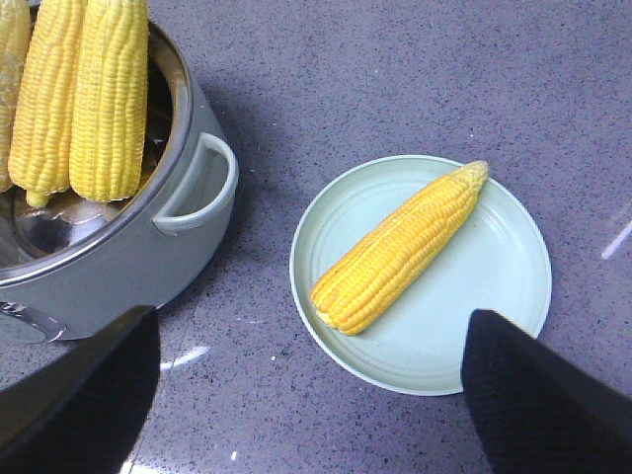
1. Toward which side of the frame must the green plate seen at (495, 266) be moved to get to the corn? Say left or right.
left
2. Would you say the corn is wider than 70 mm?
Nope
